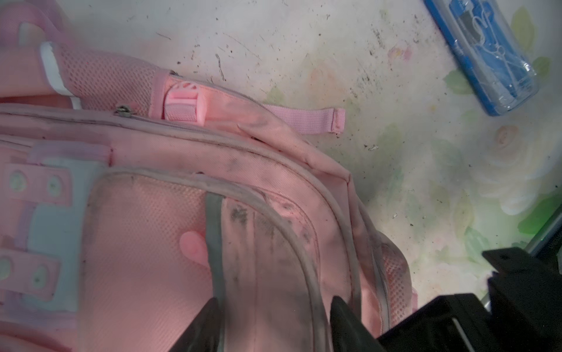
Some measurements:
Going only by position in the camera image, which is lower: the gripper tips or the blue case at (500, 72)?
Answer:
the gripper tips
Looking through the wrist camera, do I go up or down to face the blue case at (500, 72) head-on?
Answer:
up
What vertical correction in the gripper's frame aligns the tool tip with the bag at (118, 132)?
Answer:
0.061m up
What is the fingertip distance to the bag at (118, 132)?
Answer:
roughly 0.148m
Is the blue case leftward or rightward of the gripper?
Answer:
right
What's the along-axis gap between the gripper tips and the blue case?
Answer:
roughly 0.183m
